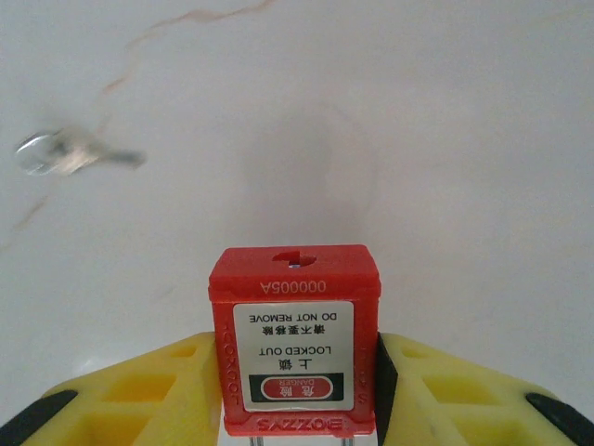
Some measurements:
Does pixel (511,174) or the red padlock at pixel (297,339) sit farther from the camera?
Answer: pixel (511,174)
Need depth of pixel (178,302) from the camera.
Answer: 15.2 cm
Pixel (141,234) is how far from the camera?
Answer: 14.6 cm
Of pixel (78,362) and pixel (331,102), is the latter farther from the camera? (yes/no)
Answer: no
Under 8.6 cm from the camera, pixel (421,92)? (yes/no)
Answer: no
Checking: how far is pixel (78,362) from the red padlock at pixel (297,339)?
Answer: 12.6 cm
If I'm looking through this camera, how far away is pixel (350,320)?
Answer: 8.2 cm
What is the distance between pixel (350,320) and pixel (421,92), measured point to point?
Answer: 9.6 cm
